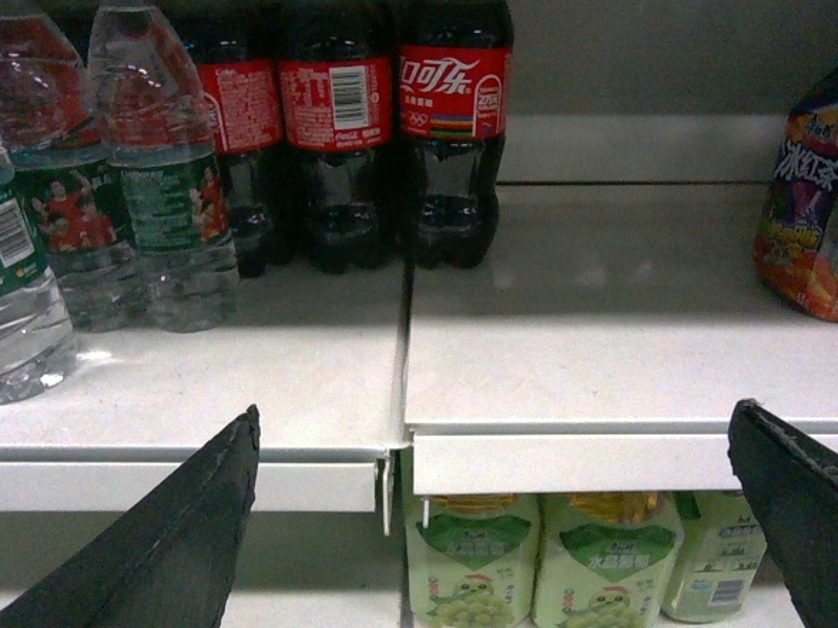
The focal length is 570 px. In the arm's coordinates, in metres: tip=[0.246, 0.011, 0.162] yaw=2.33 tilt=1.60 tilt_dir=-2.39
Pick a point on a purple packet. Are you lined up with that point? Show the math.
Purple packet: at (824, 201)
Spot straight below the gripper: below the picture
Error right in the picture ~ 0.234 m
Error up in the picture ~ 0.266 m
Picture right, in the arm's axes = (cos(yaw), sin(yaw)) = (cos(2.33), sin(2.33)) = (-0.688, 0.725)
Picture up, in the arm's axes = (-sin(yaw), cos(yaw)) = (-0.725, -0.688)
Move = error right * picture right + error up * picture up = 0.234 * (-0.688, 0.725) + 0.266 * (-0.725, -0.688) = (-0.354, -0.013) m
New position = tip + move = (0.246, 0.011) + (-0.354, -0.013) = (-0.108, -0.002) m
Length of the move = sqrt((-0.354)**2 + (-0.013)**2) = 0.354 m
Lined up (within 0.02 m)? 0.354 >= 0.02, so no
